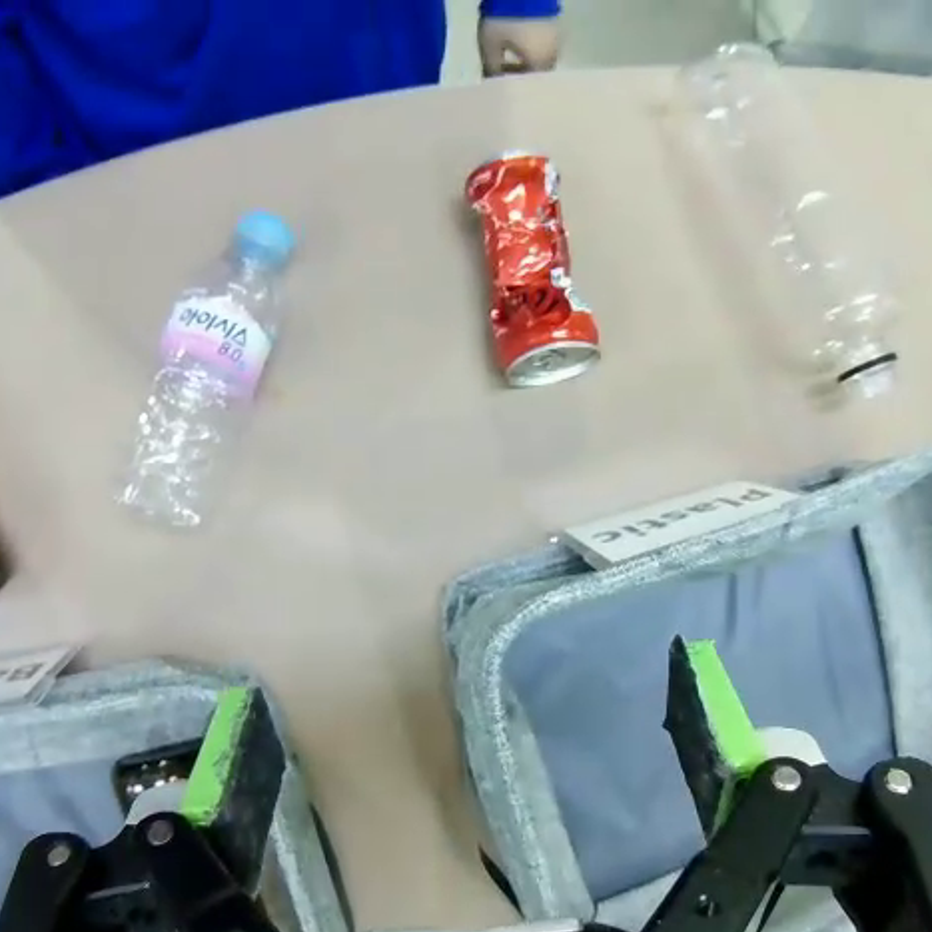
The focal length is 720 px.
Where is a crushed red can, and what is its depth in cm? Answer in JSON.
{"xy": [541, 324], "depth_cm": 35.5}
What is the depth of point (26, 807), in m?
0.325
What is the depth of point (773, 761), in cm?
9.4
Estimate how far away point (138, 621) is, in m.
0.354
